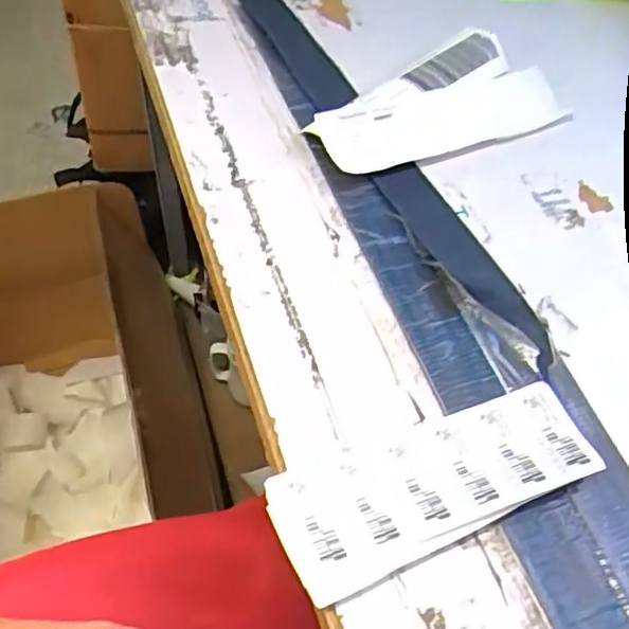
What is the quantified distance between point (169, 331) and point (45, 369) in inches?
12.92

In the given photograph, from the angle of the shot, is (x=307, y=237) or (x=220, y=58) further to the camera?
(x=220, y=58)

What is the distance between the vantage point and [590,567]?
0.30 metres

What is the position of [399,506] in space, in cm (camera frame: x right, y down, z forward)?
(3.9, 8.8, 30.4)

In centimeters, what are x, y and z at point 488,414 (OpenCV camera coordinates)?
(8.8, 5.1, 33.7)

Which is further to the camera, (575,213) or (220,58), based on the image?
(220,58)

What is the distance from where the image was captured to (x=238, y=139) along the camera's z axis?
48.6 centimetres

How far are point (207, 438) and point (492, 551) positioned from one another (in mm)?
742

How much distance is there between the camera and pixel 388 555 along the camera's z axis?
0.956ft

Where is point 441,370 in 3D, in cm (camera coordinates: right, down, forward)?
(7.0, 3.1, 36.8)

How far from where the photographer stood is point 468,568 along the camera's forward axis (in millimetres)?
302

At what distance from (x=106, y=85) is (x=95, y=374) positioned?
558mm

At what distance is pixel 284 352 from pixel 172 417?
64.9cm

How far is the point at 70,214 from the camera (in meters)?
0.94

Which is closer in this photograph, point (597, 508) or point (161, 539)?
point (597, 508)

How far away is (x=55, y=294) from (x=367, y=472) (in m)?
0.89

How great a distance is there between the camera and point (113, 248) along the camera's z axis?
0.97 metres

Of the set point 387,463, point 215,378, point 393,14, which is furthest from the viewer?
point 215,378

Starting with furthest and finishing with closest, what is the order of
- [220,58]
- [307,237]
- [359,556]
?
[220,58] > [307,237] > [359,556]

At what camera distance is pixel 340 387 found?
356 mm

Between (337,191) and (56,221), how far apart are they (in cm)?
62.9

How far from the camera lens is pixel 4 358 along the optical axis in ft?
3.76

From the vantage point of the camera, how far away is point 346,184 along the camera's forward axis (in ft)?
1.48
